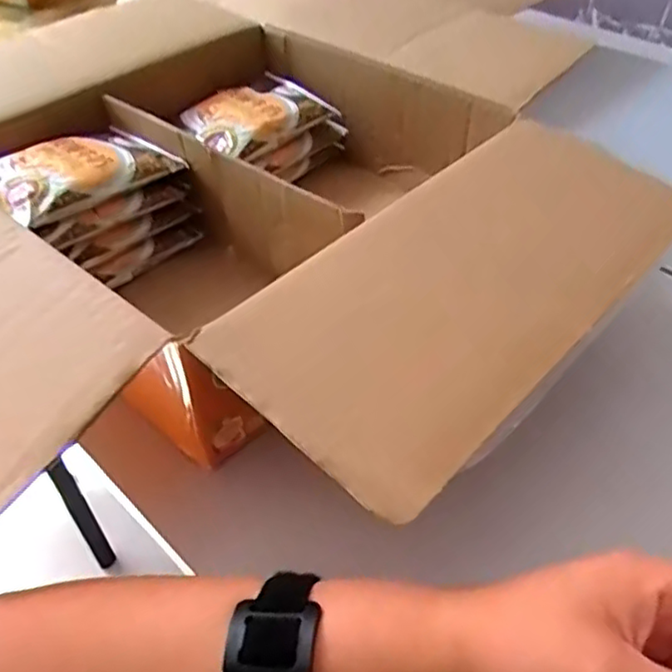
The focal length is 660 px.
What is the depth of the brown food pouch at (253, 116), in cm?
55.8
